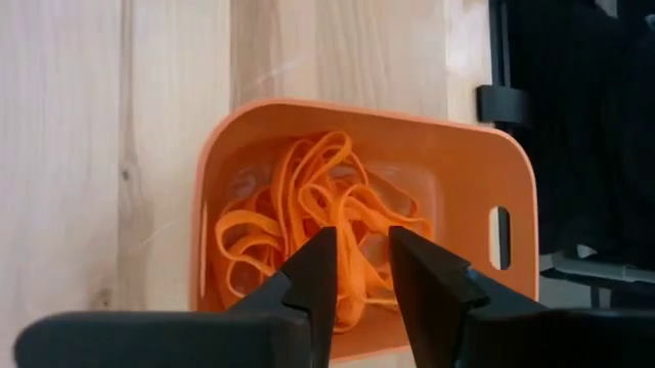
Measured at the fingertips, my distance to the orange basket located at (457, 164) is 9.8cm.
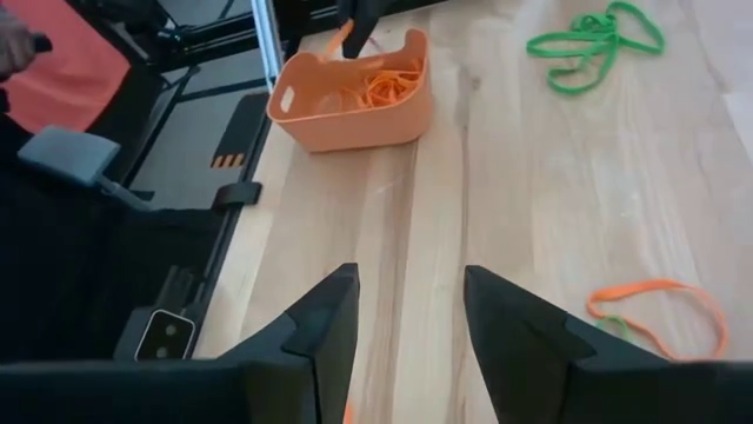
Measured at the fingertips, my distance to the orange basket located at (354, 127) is 25.5cm.
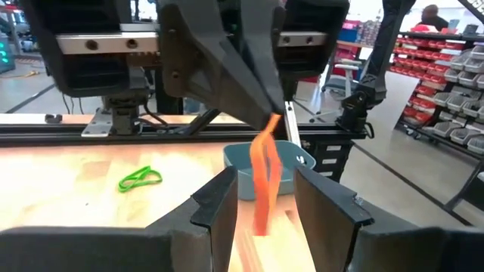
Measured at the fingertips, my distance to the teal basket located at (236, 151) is 35.0cm.
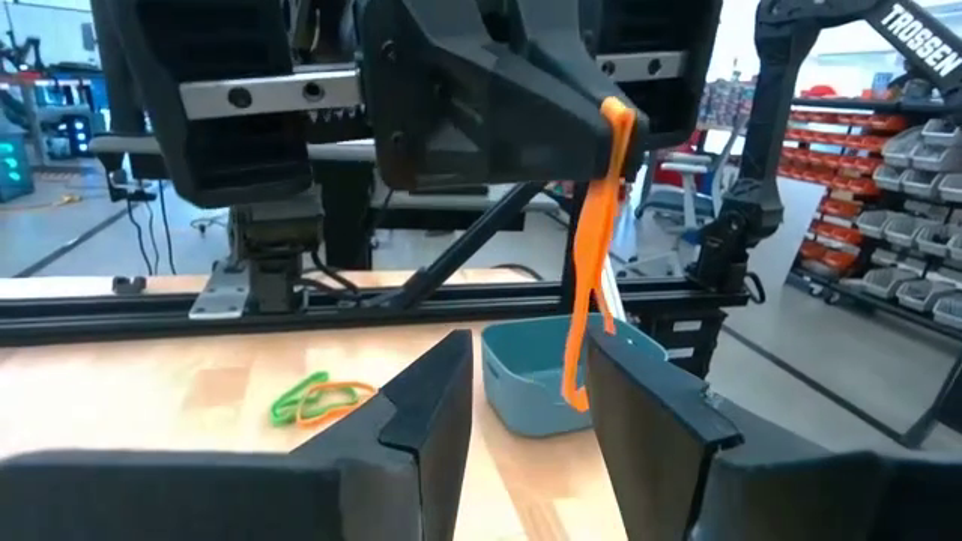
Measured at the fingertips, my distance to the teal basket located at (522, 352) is 36.3cm.
